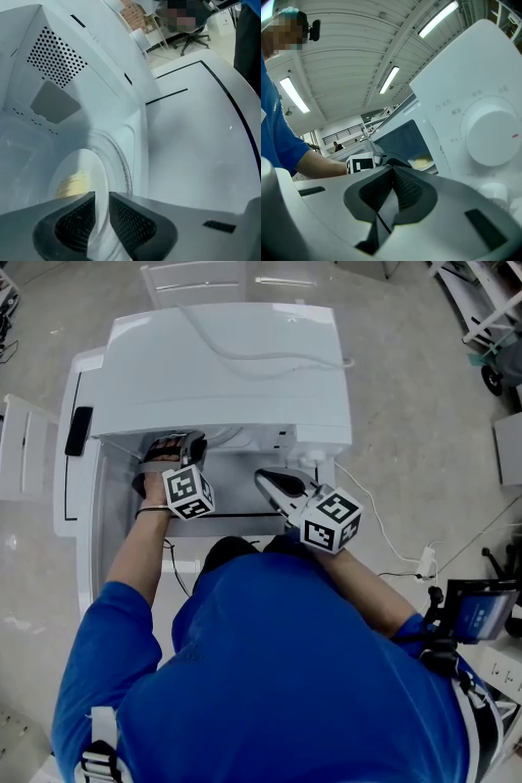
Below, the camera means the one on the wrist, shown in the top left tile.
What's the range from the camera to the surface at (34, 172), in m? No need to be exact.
About 0.19 m from the camera.
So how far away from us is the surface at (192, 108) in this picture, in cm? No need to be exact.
Depth: 18 cm.
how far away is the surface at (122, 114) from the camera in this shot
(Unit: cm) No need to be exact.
I'd say 17 cm.
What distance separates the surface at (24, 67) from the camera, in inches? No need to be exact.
4 in from the camera.
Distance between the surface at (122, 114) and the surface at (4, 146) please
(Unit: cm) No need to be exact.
~28 cm
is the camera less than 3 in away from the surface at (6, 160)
No
